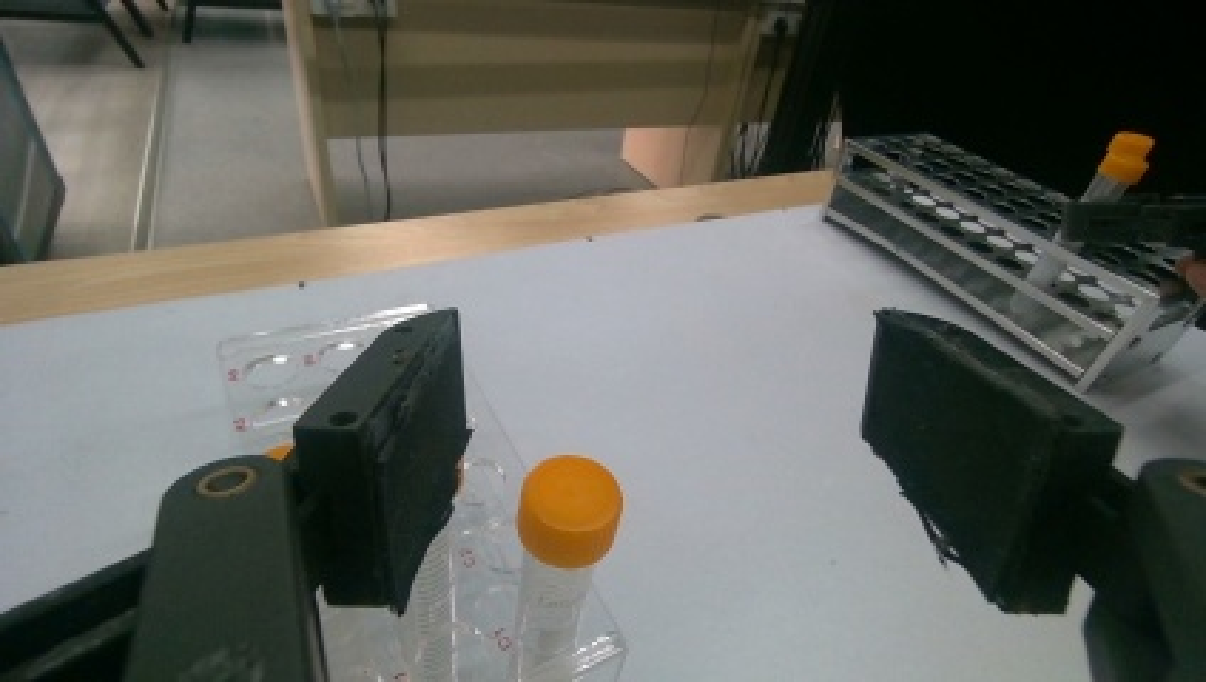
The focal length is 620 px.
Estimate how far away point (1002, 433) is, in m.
0.07
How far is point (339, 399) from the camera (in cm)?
7.2
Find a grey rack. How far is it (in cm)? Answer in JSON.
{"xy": [957, 214], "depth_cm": 45.5}
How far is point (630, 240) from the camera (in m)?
0.47
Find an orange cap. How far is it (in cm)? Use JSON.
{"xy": [570, 498], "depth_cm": 12.4}
